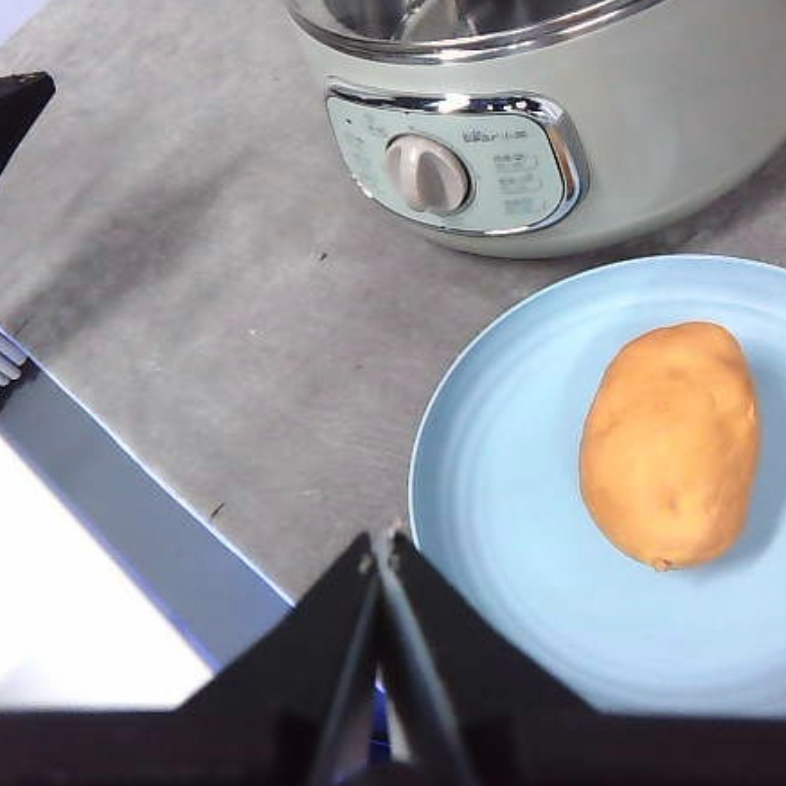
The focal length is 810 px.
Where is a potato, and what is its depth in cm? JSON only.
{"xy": [668, 452], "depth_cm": 27.7}
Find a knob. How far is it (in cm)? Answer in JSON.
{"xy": [428, 175], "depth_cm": 34.2}
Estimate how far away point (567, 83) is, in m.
0.301
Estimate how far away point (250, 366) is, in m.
0.444
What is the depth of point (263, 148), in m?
0.536
